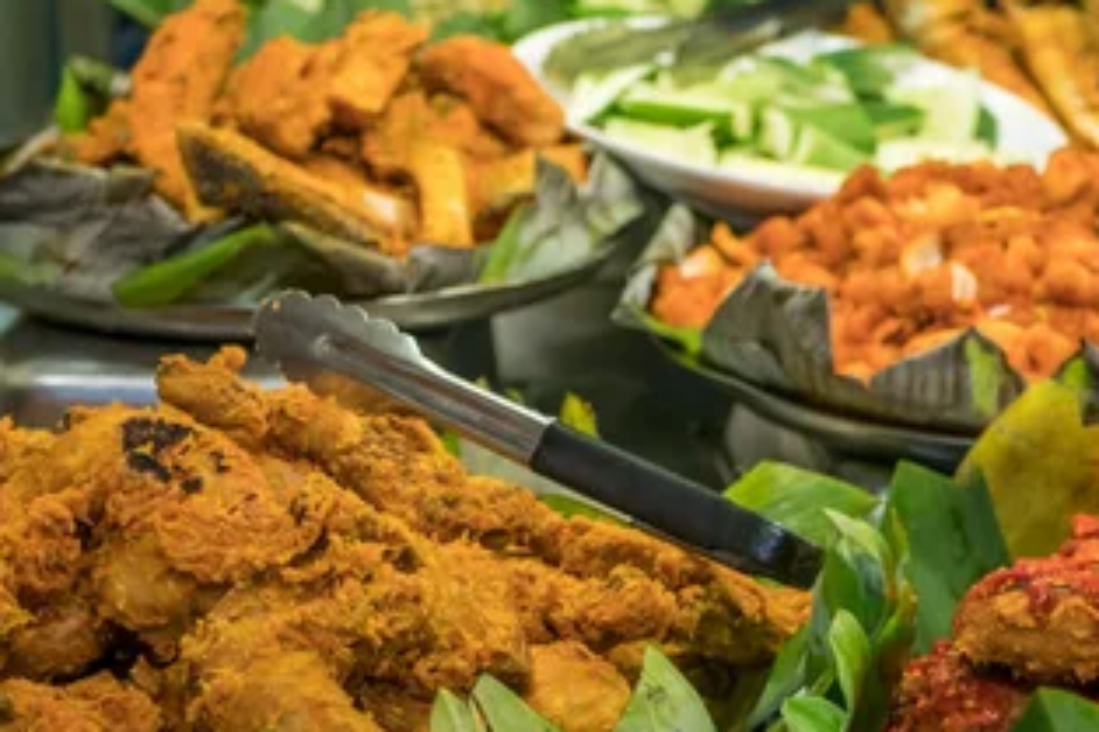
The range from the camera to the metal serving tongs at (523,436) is 145.2 cm.
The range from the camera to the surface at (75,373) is 174.3 cm.
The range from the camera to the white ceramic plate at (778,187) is 187.4 cm.
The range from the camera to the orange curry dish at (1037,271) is 171.5 cm.
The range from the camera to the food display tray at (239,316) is 172.9 cm.
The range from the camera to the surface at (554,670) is 137.1 cm.
